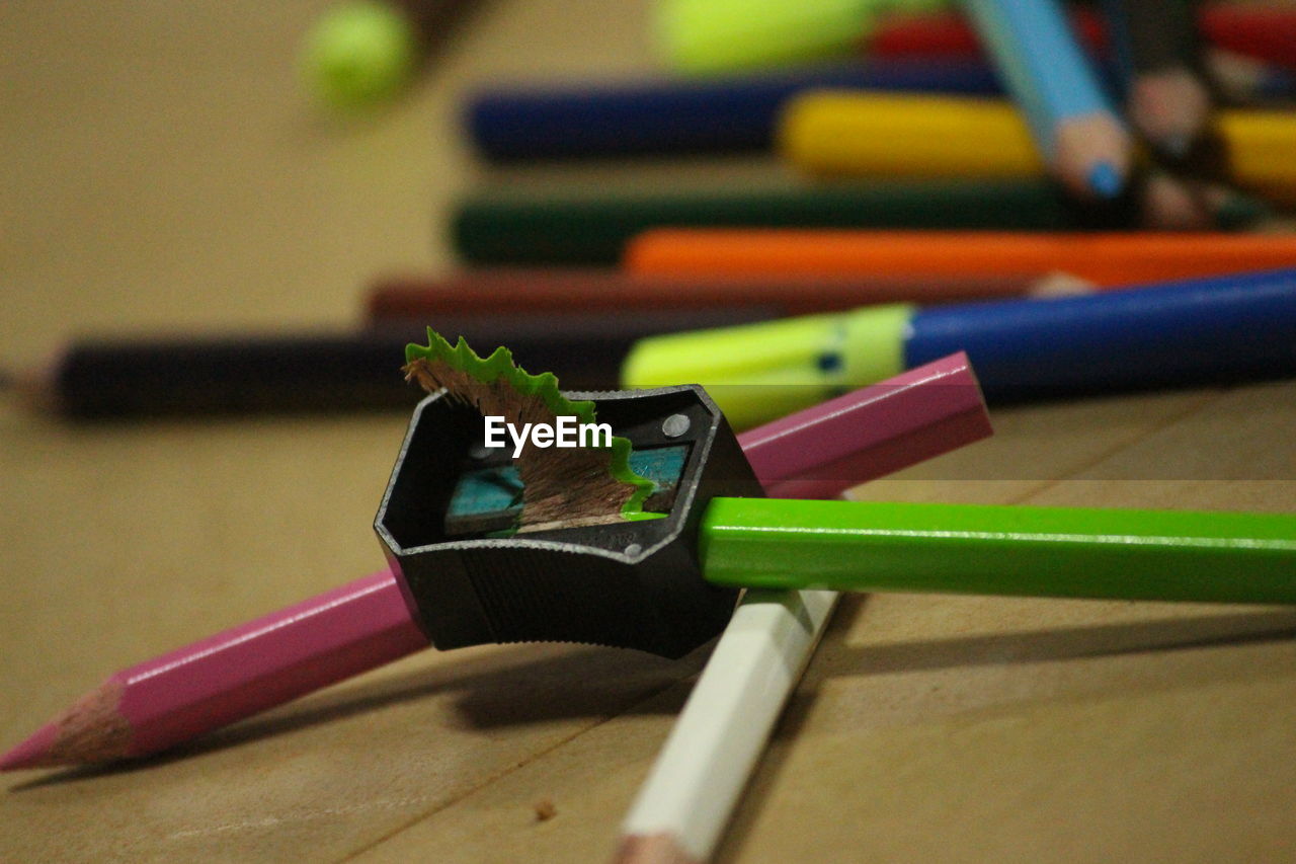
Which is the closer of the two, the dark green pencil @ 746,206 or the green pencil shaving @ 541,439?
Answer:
the green pencil shaving
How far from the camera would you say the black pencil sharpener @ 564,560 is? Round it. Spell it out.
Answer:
six inches
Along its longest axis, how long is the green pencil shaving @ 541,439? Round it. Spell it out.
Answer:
one inch
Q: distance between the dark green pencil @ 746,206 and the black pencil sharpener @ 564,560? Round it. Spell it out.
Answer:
five inches
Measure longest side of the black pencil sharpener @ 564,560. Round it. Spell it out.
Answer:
one inch
